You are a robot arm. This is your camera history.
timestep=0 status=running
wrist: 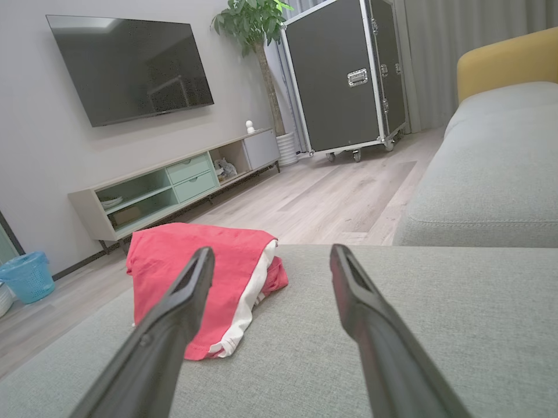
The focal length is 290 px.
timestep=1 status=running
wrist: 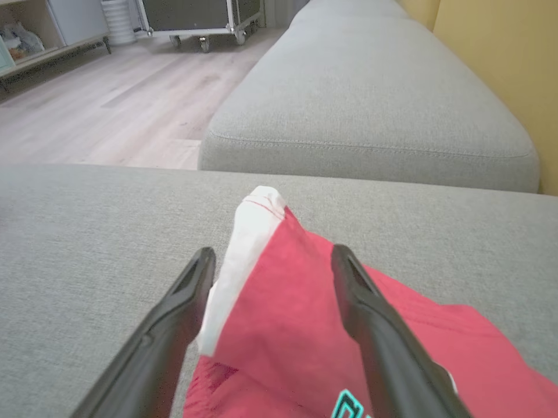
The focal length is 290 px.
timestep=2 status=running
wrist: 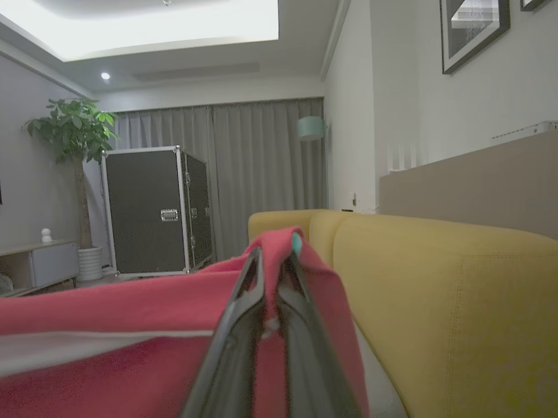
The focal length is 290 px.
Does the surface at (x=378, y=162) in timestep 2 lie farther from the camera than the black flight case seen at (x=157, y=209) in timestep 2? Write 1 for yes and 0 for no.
0

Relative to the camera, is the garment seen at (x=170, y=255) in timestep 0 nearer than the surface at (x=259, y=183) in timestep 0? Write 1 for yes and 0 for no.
1

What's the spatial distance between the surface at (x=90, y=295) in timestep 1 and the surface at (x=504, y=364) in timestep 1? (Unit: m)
Somewhere around 0.24 meters.

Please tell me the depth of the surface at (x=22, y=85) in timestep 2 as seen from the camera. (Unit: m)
It's about 2.65 meters away.

